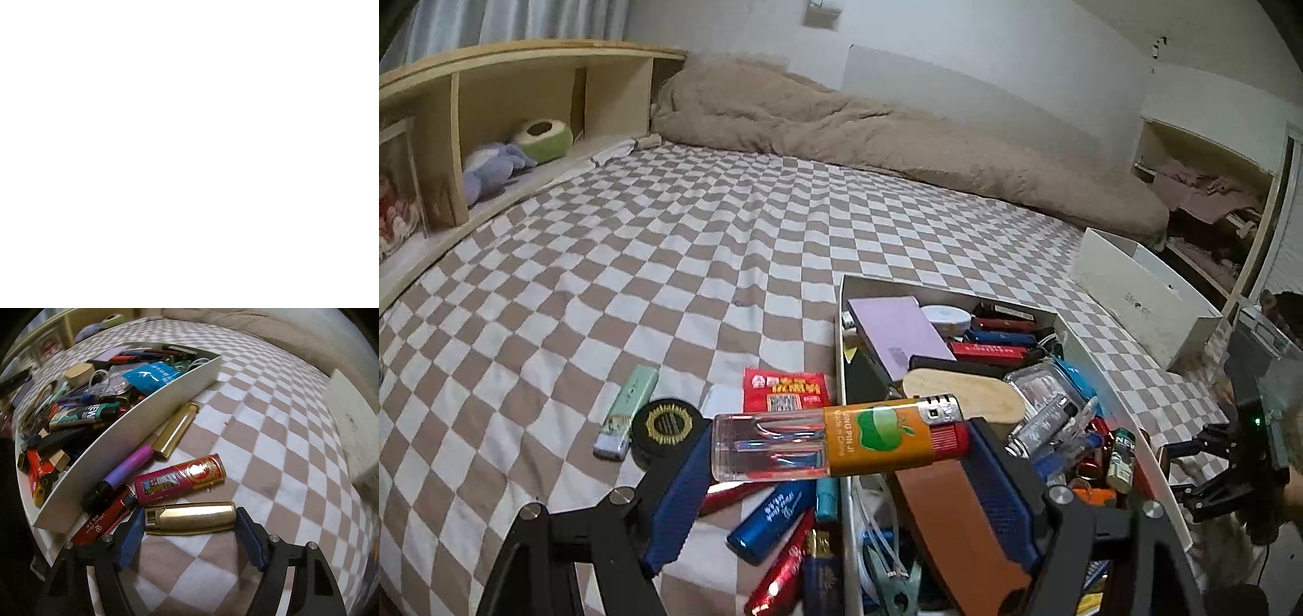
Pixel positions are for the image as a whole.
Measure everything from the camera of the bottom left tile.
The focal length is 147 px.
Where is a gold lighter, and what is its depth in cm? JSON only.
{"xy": [190, 517], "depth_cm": 10.4}
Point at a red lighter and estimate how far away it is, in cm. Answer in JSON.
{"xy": [104, 521], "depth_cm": 9.9}
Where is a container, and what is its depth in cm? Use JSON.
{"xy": [133, 426], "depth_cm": 11.6}
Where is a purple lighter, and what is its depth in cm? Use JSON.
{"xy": [127, 469], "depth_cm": 11.9}
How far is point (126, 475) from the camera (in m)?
0.118
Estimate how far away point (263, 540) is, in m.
0.068
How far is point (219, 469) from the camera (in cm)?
12.4
